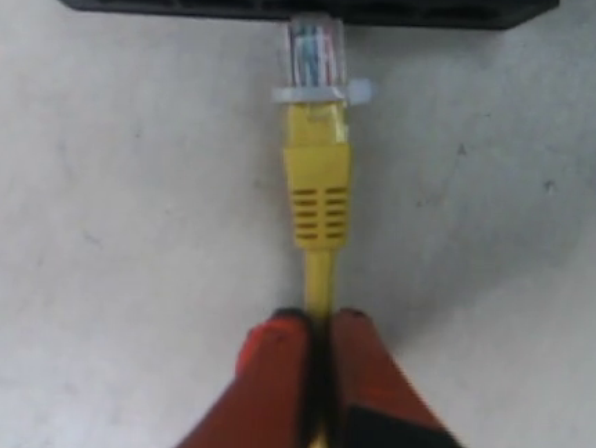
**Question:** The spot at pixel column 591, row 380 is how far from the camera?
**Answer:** 13.6 cm

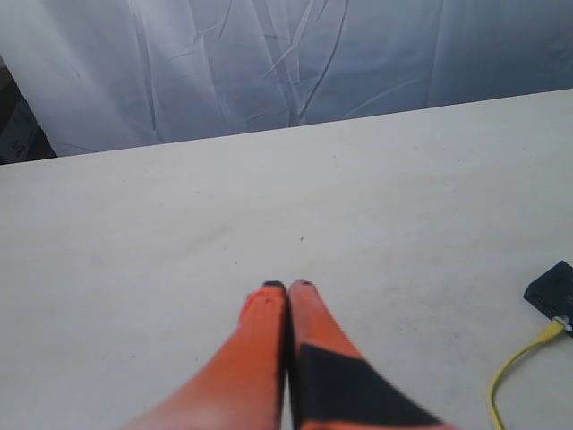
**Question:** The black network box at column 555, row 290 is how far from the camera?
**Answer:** 42.8 cm

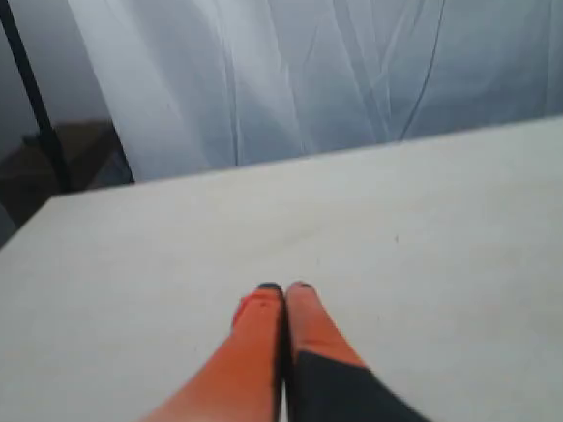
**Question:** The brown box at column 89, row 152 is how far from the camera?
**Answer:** 90.6 cm

